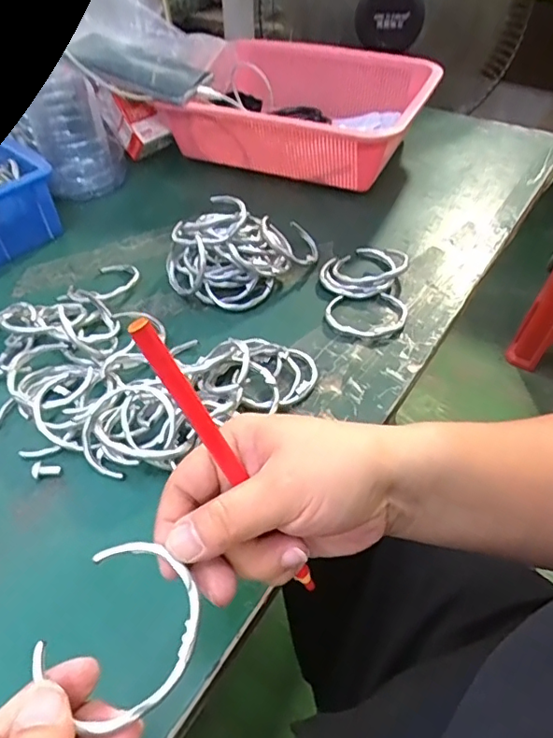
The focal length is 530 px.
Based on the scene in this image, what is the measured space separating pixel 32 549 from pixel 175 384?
18.8 centimetres

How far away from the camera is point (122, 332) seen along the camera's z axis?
1.458 feet

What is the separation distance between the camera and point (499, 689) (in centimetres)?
19.5

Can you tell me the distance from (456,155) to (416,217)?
0.459 feet

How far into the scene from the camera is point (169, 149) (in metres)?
0.64

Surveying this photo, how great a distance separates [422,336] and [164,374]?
0.28m

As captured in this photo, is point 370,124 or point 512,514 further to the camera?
point 370,124

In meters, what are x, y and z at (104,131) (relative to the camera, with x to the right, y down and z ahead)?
(-0.186, -0.256, 0.575)

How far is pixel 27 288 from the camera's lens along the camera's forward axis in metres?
0.50

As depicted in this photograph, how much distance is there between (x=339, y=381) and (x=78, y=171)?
0.41 m

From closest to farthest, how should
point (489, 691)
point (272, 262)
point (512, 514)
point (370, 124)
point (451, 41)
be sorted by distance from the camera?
point (489, 691)
point (512, 514)
point (272, 262)
point (370, 124)
point (451, 41)

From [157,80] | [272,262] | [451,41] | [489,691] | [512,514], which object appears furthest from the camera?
[451,41]

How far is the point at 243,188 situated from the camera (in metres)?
0.59

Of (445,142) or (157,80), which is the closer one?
(157,80)

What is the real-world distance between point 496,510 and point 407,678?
150 millimetres

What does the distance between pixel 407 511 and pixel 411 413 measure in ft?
3.44

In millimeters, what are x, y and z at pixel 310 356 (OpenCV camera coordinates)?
(27, -10, 419)

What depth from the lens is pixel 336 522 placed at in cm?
22.3

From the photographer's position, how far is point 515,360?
138.5cm

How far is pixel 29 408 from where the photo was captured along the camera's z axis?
0.37 meters

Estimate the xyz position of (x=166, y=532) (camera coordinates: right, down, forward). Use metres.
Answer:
(-0.047, 0.070, 0.229)

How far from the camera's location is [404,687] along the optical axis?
12.92 inches

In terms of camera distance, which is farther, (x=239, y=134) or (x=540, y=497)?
(x=239, y=134)
